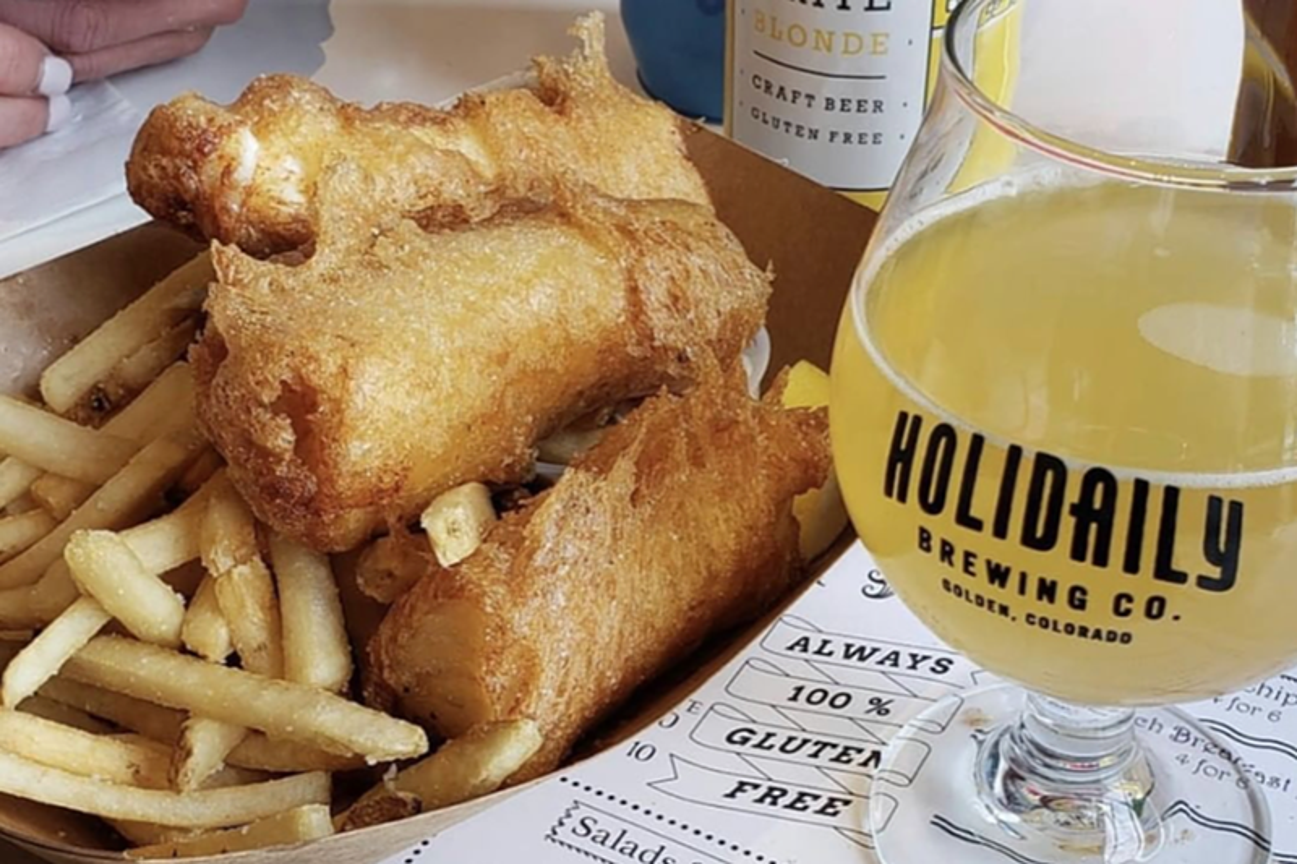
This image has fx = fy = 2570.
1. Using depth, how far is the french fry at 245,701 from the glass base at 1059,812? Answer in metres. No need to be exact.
Approximately 0.15 m.
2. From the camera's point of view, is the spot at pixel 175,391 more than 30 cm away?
Yes.
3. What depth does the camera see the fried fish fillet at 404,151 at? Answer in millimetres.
It's roughly 519 mm from the lens.
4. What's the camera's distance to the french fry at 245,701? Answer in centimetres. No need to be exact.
It's roughly 45 cm from the lens.
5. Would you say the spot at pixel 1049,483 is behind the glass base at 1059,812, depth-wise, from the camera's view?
No.
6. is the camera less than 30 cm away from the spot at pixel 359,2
No.
